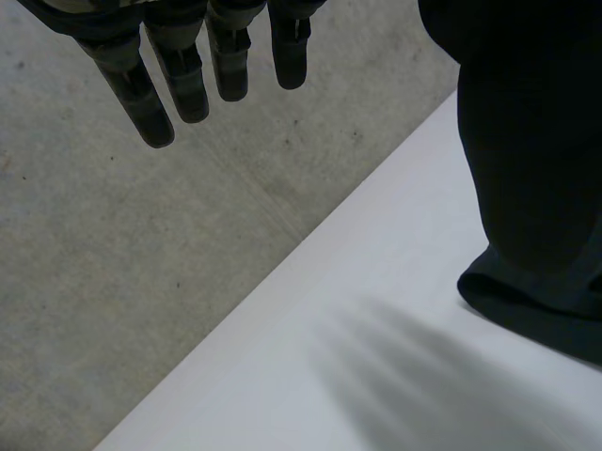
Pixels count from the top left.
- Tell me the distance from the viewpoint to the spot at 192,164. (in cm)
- It's 61.3 centimetres away.
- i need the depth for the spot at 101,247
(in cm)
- Estimated at 58.2 centimetres.
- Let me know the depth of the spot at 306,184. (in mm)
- About 679 millimetres.
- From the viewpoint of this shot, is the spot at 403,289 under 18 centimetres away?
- no
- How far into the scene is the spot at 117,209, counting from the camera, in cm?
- Its depth is about 58.4 centimetres.
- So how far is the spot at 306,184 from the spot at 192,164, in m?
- approx 0.203 metres
